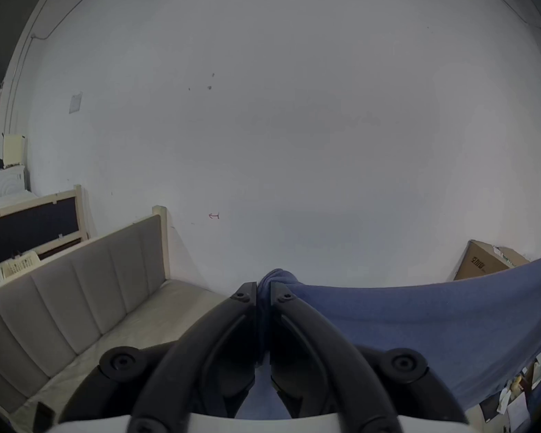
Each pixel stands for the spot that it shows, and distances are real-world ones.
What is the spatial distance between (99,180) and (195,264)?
85.6 centimetres

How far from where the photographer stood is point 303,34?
0.57 meters

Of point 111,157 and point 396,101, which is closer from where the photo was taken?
point 396,101

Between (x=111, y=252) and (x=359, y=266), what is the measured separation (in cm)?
100.7

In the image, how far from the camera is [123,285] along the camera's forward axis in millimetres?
611

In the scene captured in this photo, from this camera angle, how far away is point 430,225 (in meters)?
0.71

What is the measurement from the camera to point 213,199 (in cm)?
83.2

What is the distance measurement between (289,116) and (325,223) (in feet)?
1.50

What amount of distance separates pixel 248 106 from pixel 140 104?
1.996 ft

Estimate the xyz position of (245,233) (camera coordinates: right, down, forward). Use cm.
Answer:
(-11.0, 7.4, 85.2)

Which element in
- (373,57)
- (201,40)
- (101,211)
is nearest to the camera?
(373,57)

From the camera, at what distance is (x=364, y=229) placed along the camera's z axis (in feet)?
2.52

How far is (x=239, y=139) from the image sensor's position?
2.447 ft

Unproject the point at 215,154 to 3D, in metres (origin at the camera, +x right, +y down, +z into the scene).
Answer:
(-0.234, -0.260, 0.777)

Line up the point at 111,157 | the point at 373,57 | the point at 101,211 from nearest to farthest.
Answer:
the point at 373,57, the point at 111,157, the point at 101,211

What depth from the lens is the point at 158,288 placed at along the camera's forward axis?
2.762 ft

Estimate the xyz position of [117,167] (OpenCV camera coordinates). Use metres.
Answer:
(-0.883, -0.263, 0.874)

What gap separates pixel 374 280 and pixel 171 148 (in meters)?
1.14

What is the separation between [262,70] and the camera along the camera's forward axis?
64.9cm

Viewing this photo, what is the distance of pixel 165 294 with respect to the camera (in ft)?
2.67

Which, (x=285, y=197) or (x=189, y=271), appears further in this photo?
(x=189, y=271)

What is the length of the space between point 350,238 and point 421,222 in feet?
1.14

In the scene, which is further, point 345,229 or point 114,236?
point 345,229
